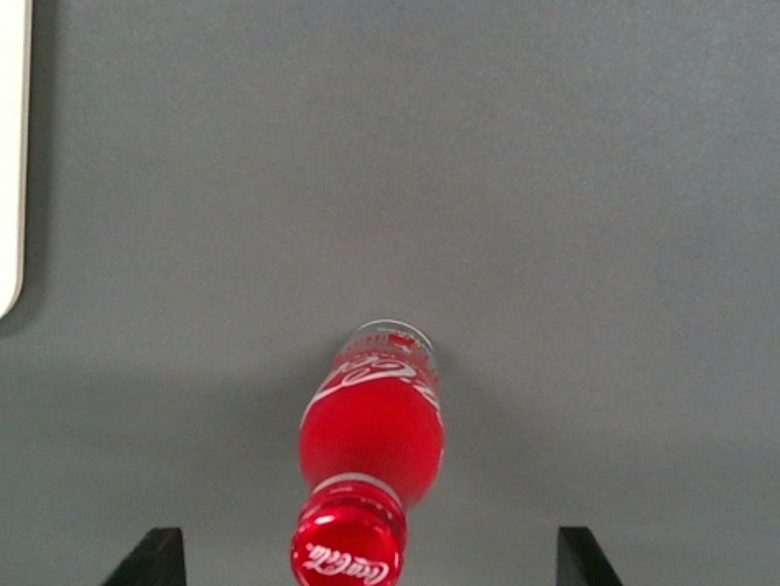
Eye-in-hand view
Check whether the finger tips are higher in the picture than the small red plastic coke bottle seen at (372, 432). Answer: No.
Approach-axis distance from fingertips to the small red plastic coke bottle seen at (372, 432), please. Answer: Approx. 2.0 in.
